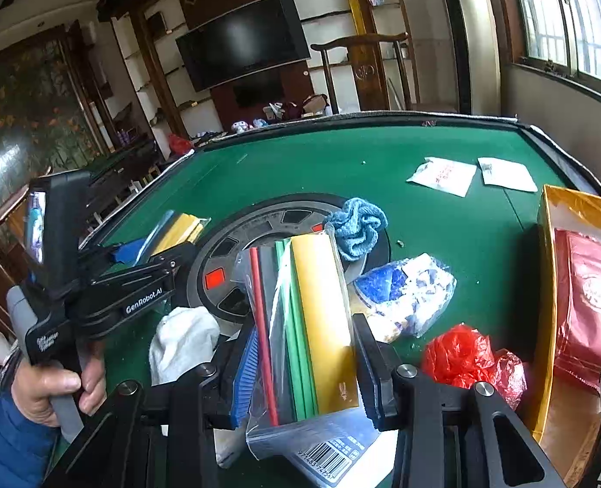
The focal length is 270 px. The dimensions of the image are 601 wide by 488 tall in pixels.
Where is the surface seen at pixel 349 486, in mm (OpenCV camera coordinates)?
(26, 128, 97)

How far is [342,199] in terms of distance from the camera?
1.035ft

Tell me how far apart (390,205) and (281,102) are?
7.861 feet

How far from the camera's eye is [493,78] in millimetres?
1223

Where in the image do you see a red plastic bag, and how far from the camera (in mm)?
[464,355], 114 mm

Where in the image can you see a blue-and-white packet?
(403, 289)

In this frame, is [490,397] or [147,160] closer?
[490,397]

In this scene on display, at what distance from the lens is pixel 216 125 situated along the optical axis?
264.4cm

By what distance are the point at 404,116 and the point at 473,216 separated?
1.198ft

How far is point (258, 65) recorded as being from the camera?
78.82 inches

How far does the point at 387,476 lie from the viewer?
10.0cm

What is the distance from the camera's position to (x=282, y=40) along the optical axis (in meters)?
1.783

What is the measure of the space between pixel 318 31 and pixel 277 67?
505mm

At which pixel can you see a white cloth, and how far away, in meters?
(184,338), 0.167 meters

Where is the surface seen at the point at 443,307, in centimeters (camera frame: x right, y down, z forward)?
(10.0, 4.4, 16.5)

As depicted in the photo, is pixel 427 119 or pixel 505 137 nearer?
pixel 505 137

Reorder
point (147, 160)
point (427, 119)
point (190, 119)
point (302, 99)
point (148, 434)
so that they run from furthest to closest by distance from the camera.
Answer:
point (190, 119)
point (302, 99)
point (147, 160)
point (427, 119)
point (148, 434)

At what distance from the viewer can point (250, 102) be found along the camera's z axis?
236.3 centimetres

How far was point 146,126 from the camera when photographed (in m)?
2.729

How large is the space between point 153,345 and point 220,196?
28.6 cm
